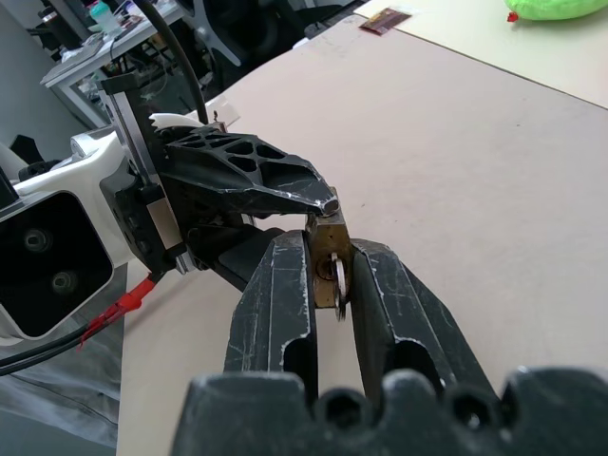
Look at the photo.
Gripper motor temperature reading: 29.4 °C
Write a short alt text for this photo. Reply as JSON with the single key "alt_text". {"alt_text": "Black robot grippers holding a small brass-coloured lock and key over a pale table"}
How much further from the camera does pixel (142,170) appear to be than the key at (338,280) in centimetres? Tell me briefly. Pixel (142,170) is farther by 5.0 cm.
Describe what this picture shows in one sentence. Two black robot grippers meet above a pale tabletop, holding a small brass-coloured lock with a key in it, with an office desk and chair in the background.
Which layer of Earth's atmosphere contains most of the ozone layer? The stratosphere
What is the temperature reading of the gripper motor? 29.4 °C
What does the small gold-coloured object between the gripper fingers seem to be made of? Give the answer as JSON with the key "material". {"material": "metal, probably brass"}
